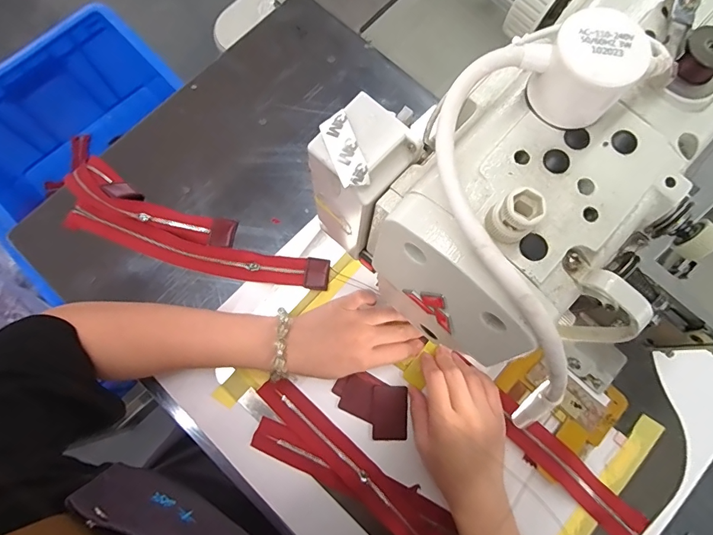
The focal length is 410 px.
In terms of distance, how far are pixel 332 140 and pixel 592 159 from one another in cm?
12.6

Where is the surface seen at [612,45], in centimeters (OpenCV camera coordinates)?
(10.7, -9.3, 17.4)

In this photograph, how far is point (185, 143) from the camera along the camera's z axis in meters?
0.472

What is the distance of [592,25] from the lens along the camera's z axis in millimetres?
176

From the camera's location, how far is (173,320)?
0.365m

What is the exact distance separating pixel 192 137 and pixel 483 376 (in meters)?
0.408

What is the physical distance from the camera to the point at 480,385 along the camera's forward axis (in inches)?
15.15

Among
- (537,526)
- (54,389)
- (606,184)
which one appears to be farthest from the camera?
(537,526)

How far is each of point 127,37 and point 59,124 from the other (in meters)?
0.244

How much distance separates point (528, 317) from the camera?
17.6 cm

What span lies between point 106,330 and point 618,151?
38.8 cm

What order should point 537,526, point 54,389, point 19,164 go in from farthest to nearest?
point 19,164 > point 537,526 > point 54,389

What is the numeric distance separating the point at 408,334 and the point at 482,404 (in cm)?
9.1

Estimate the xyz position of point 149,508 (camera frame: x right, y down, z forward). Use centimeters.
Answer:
(-14.8, 17.2, 29.2)

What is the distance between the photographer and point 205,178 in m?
0.469

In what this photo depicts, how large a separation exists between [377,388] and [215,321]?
172 mm

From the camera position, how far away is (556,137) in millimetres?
200

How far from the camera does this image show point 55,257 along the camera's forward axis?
1.452ft

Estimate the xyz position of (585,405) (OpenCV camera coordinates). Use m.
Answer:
(0.231, 0.139, 0.419)

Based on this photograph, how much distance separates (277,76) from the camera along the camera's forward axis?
0.482 metres

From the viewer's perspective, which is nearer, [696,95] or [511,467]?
[696,95]

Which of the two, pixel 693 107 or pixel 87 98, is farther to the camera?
pixel 87 98

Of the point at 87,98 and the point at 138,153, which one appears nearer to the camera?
the point at 138,153
